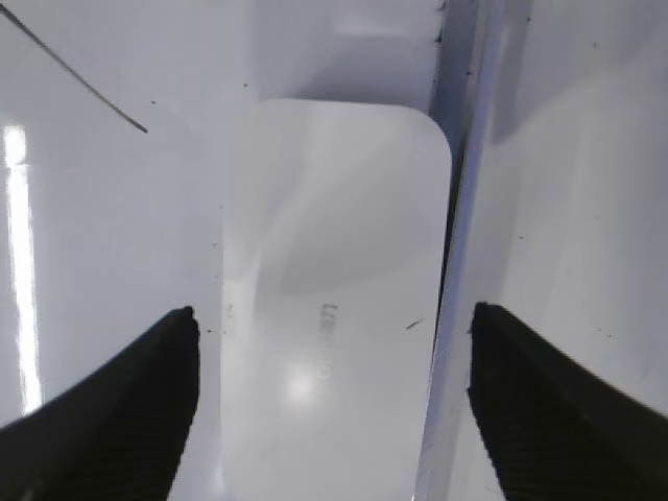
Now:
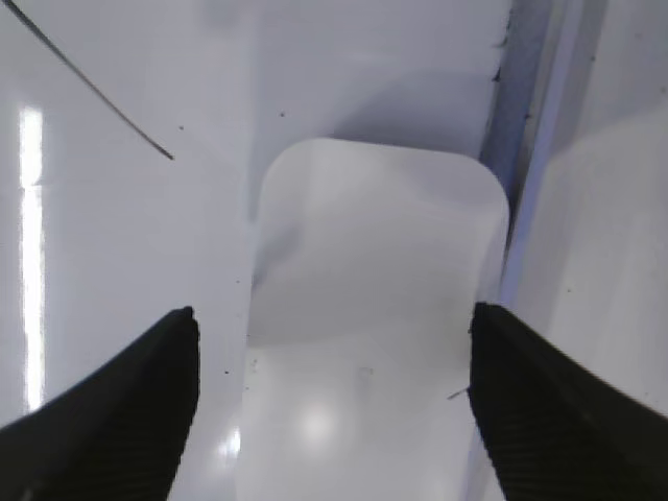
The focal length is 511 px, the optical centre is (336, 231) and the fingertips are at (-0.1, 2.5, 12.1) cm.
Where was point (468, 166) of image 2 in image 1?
[417, 120]
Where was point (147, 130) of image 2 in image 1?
[121, 106]
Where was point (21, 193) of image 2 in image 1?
[7, 173]
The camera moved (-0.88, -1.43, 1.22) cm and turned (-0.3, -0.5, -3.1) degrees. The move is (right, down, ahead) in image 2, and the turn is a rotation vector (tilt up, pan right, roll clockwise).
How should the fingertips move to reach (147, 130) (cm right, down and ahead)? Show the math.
In image 1: (121, 106)
Lens distortion: small
With the camera's turn undone = (121, 106) rotated by (0.3, 0.5, 3.1) degrees = (133, 92)
Disparity in y = 92 - 130 = -38 px
Pixels from centre = 92 - 231 = -139 px
Depth = (focal length * move down - pixels from centre * move ahead) / disparity = (511 * (-1.43) - (-139) * 1.22) / (-38) = (-730.73 - (-169.58)) / (-38) = -561.15 / (-38) = 14.8 cm
Right of the camera = (x - centre x) * depth / focal length = (147 - 336) * 14.8 / 511 = -5.5 cm
Down from the camera = (y - centre y) * depth / focal length = (130 - 231) * 14.8 / 511 = -2.9 cm
Offset = (right, down, depth) - fingertips = (-5.5, -2.9, 14.8) - (-0.1, 2.5, 12.1) = (-5.4, -5.4, 2.7) cm
Between the fingers? no
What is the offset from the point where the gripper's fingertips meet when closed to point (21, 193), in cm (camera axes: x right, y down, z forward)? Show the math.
In image 1: (7, 173)
Lens distortion: small
With the camera's turn undone = (7, 173) rotated by (0.3, 0.5, 3.1) degrees = (17, 153)
Disparity in y = 153 - 193 = -40 px
Pixels from centre = 153 - 231 = -78 px
Depth = (focal length * move down - pixels from centre * move ahead) / disparity = (511 * (-1.43) - (-78) * 1.22) / (-40) = (-730.73 - (-95.16)) / (-40) = -635.57 / (-40) = 15.9 cm
Right of the camera = (x - centre x) * depth / focal length = (21 - 336) * 15.9 / 511 = -9.8 cm
Down from the camera = (y - centre y) * depth / focal length = (193 - 231) * 15.9 / 511 = -1.2 cm
Offset = (right, down, depth) - fingertips = (-9.8, -1.2, 15.9) - (-0.1, 2.5, 12.1) = (-9.7, -3.7, 3.8) cm
Between the fingers? no
